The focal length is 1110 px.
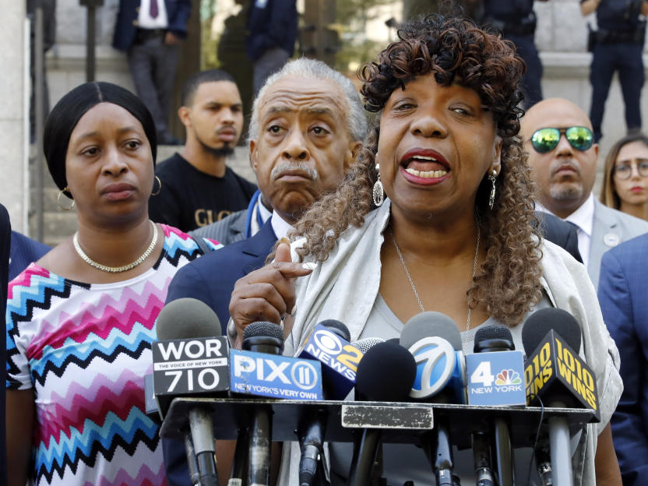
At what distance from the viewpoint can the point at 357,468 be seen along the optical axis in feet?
7.61

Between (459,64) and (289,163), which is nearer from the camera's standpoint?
(459,64)

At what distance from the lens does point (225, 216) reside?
6.76 metres

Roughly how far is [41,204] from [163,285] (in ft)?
17.9

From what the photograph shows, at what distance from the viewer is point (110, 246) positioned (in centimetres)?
415

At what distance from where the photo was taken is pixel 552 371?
7.70 feet

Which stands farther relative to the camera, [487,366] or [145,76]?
[145,76]

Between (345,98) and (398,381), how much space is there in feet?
8.17

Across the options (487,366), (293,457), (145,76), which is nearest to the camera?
(487,366)

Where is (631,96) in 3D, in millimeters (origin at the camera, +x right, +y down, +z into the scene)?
(3418, -1633, 12254)

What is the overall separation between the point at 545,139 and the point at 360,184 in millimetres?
2901

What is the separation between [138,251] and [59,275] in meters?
0.31

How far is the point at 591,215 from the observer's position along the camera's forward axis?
19.7 ft

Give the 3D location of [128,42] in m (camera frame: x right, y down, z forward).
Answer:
(-2.05, -2.10, 11.64)

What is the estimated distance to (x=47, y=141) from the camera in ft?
14.0

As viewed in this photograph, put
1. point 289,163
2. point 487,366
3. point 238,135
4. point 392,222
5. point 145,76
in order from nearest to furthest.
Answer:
point 487,366 < point 392,222 < point 289,163 < point 238,135 < point 145,76

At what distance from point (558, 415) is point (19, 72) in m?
7.93

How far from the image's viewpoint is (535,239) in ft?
11.1

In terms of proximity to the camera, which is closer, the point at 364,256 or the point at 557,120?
the point at 364,256

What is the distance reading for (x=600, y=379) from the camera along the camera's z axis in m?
3.08

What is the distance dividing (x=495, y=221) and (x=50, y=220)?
700cm

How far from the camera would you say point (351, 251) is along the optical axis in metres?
3.25

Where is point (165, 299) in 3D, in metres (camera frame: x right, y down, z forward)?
(-0.56, 0.20, 3.93)
